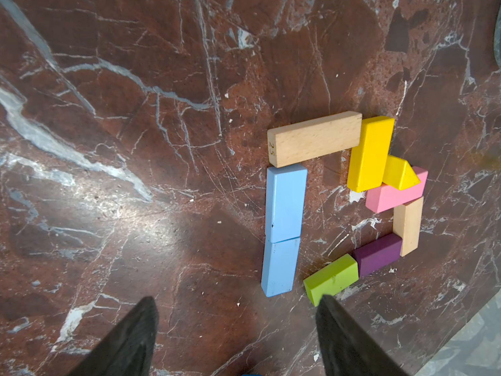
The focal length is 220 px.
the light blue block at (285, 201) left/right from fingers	Right: 4 cm.
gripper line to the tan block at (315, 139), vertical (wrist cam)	Up: 4 cm.
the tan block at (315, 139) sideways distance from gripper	Right: 6 cm.
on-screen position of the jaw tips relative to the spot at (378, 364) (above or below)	Above.
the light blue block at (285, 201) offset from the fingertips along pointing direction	9 cm.
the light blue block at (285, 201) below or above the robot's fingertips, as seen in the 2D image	Above.
